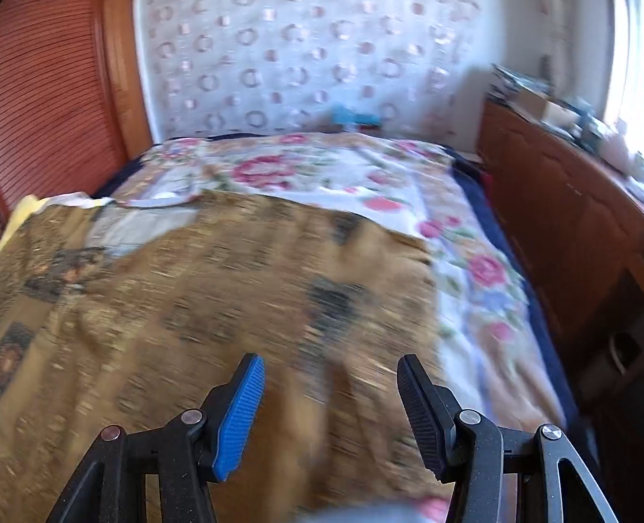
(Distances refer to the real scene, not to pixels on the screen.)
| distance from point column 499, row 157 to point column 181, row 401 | 1852 millimetres |
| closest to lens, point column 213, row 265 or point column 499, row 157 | point column 213, row 265 |
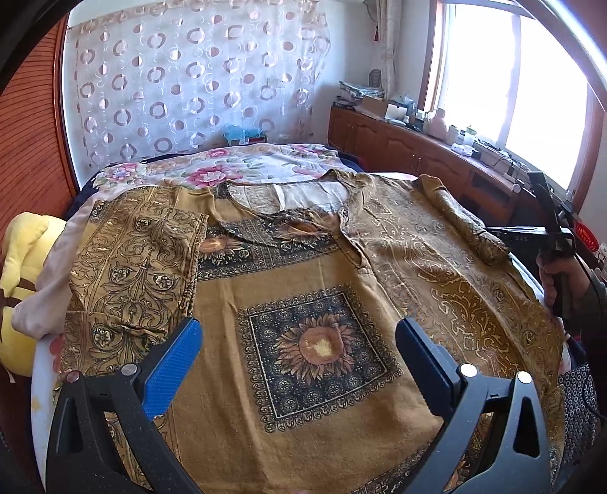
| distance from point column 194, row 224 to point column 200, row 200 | 66 millimetres |
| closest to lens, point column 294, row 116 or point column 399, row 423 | point column 399, row 423 |
